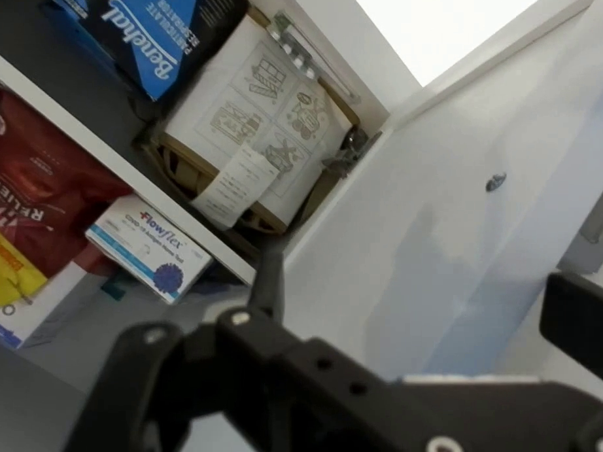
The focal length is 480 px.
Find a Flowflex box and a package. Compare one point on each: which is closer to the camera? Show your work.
Flowflex box: at (150, 246), depth ≈ 50.4 cm
Package: at (271, 112), depth ≈ 56.5 cm
Depths: 50.4 < 56.5
Answer: Flowflex box
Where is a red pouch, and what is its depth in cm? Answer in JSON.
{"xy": [29, 184], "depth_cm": 45.8}
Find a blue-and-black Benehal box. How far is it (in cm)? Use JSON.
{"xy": [154, 27], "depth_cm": 50.7}
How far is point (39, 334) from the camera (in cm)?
52.7
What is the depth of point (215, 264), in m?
0.565
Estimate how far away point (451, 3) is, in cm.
92.7
